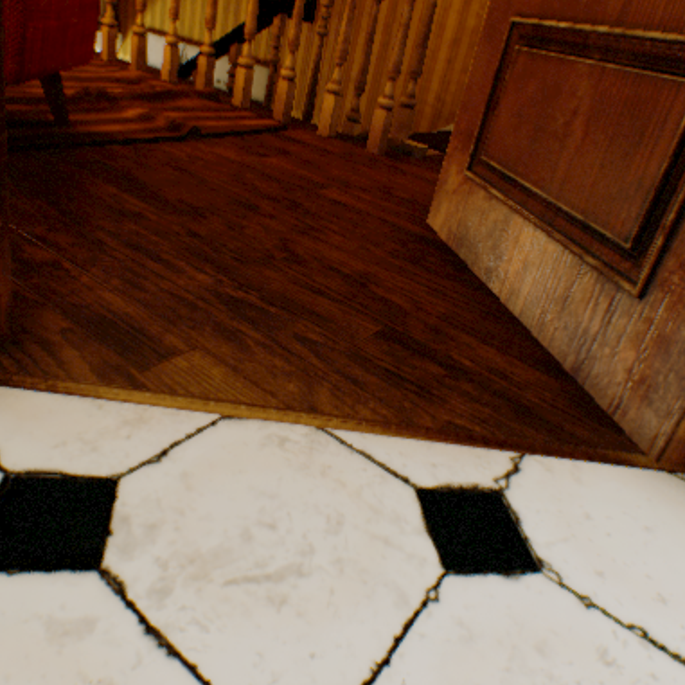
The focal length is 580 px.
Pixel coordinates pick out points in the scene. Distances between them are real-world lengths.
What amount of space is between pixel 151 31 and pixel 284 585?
6.95 m

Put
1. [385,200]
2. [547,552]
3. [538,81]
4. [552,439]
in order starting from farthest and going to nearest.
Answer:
1. [385,200]
2. [538,81]
3. [552,439]
4. [547,552]

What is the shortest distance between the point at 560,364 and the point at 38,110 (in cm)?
227

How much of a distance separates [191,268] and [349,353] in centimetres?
47

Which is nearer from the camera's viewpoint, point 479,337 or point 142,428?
point 142,428

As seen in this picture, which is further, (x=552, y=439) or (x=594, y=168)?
(x=594, y=168)

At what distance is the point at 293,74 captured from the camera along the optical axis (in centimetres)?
317

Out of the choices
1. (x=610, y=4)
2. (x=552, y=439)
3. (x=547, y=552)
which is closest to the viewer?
(x=547, y=552)

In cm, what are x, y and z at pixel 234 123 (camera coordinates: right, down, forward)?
(-56, -115, 287)

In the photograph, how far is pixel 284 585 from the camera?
28.9 inches

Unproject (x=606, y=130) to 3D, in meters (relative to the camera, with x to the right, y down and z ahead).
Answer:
(0.58, -0.47, 1.23)

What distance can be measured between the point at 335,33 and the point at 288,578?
207 inches

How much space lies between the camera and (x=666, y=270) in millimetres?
1093

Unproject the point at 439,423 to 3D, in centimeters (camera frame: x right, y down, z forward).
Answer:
(18, 14, 108)

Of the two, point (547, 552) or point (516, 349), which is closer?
point (547, 552)

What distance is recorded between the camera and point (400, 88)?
481 cm

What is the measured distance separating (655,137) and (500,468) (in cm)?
71

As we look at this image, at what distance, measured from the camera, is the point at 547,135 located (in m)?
1.43

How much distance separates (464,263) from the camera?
1.84 m

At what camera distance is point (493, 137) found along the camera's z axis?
5.52 ft

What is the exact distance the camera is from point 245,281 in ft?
4.61

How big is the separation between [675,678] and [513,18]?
1.59 m

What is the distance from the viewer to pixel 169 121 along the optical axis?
2502mm
